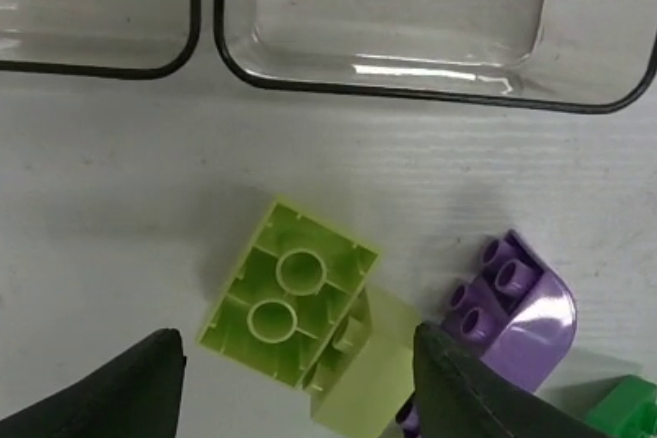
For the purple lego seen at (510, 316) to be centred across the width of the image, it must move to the left.
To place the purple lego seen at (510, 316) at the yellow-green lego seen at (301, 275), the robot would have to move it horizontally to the left in the image.
